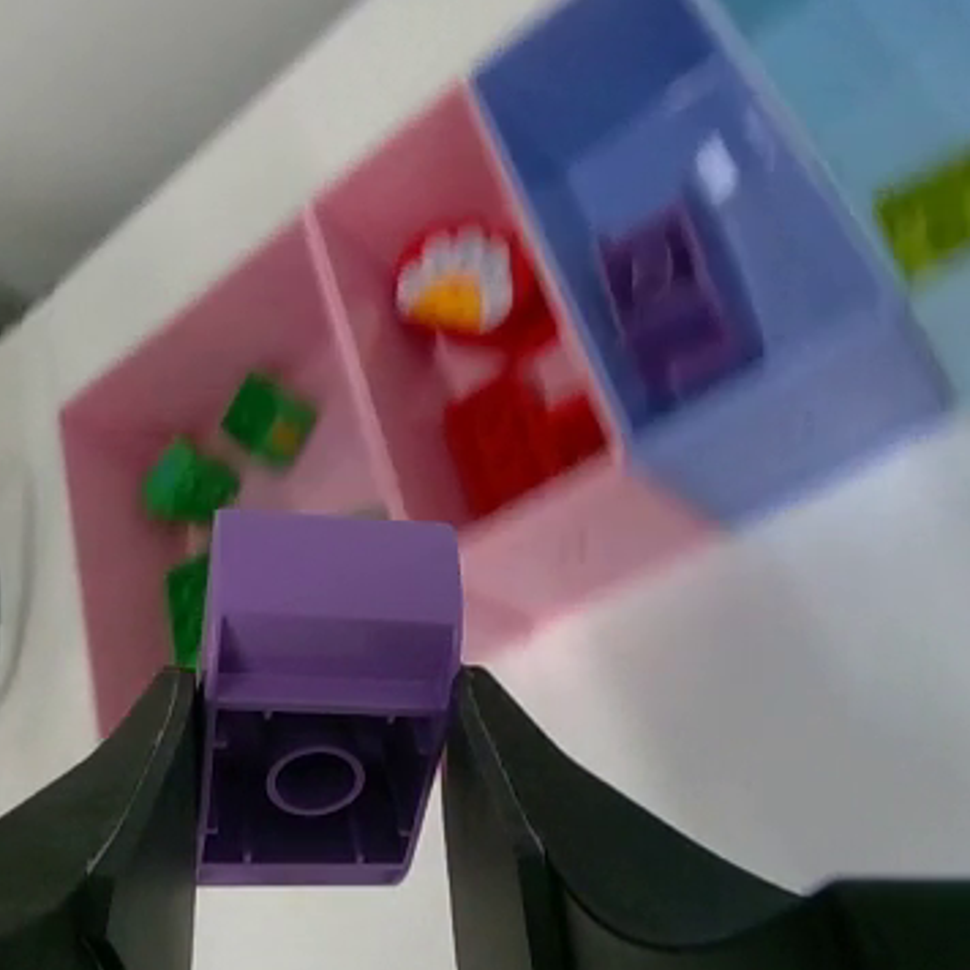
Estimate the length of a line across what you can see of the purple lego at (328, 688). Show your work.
Real span ≈ 5.1 cm
Opposite edges: (317, 885), (339, 515)
Span in the image = √((339 − 317)² + (885 − 515)²) = 371 px
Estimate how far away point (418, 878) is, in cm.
37.9
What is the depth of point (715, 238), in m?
0.37
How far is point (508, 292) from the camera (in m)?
0.38
